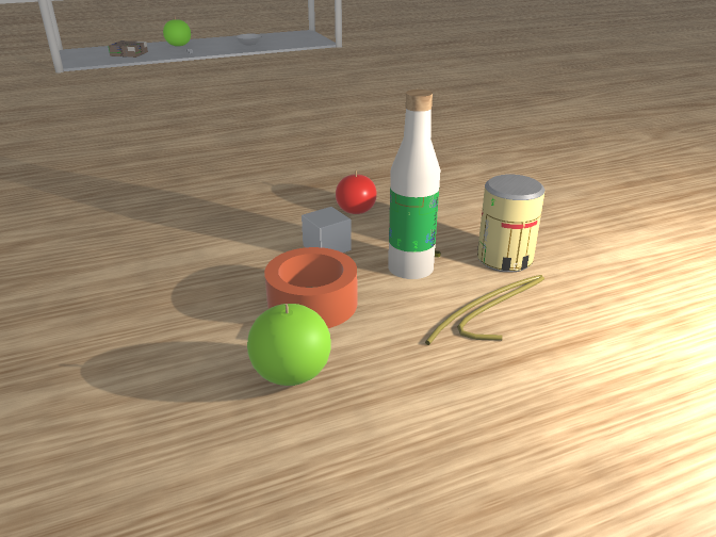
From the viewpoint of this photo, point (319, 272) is 0.78m away.
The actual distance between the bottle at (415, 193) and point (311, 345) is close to 0.25m.
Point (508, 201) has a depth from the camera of 0.77m.
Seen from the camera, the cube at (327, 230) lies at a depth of 0.83m.
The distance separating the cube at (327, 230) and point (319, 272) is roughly 0.08m.
